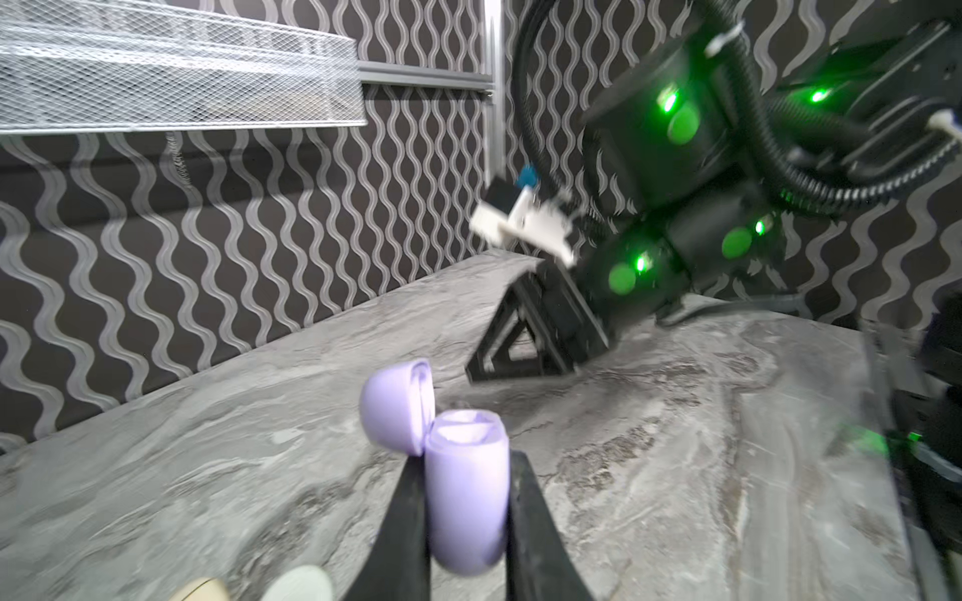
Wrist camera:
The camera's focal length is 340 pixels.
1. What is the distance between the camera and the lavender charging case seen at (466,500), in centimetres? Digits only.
7.1
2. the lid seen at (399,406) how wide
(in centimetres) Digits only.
1.9
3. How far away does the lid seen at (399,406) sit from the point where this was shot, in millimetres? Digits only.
82
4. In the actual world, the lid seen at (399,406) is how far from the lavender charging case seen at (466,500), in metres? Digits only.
0.025
